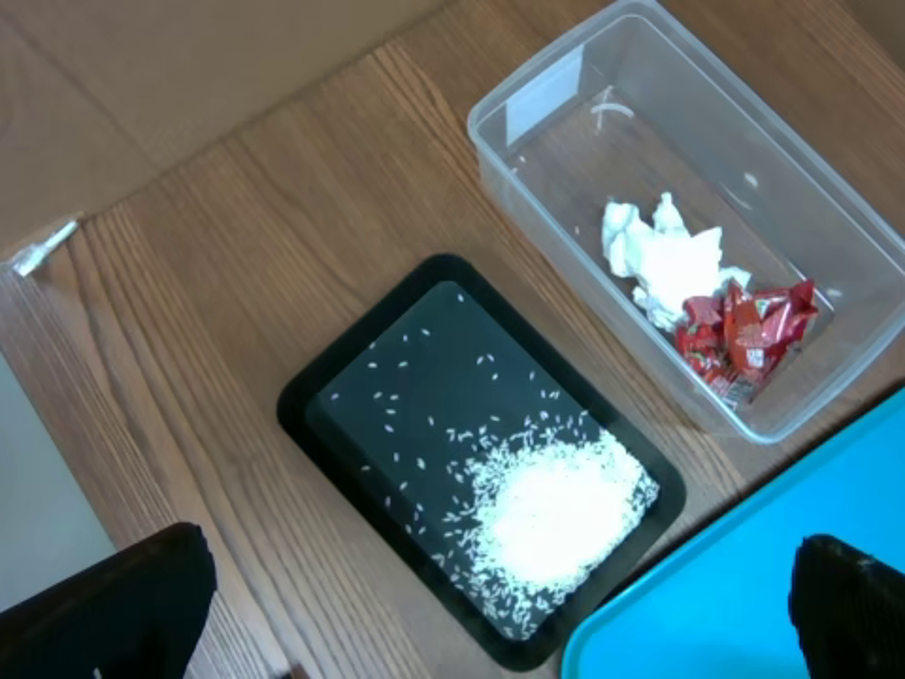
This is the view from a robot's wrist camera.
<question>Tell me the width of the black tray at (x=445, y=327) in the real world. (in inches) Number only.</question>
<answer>7.7</answer>
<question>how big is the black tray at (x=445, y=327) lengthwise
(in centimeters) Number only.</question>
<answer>28.8</answer>
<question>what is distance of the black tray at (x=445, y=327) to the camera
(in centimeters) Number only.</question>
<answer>50.5</answer>
